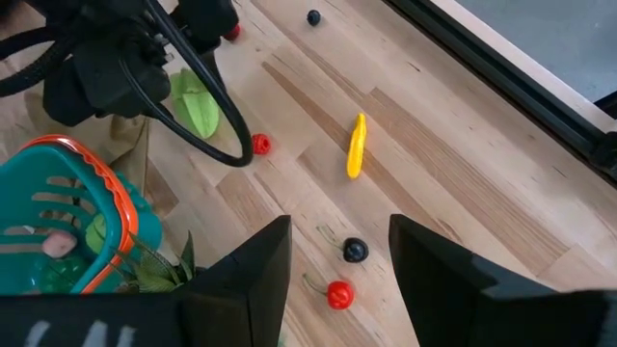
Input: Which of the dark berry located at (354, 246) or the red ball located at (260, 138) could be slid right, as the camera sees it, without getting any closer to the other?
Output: The dark berry.
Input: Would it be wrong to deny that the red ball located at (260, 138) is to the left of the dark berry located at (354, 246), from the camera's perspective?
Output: Yes.
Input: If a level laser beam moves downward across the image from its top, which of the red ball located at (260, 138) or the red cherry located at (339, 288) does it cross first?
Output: The red ball.
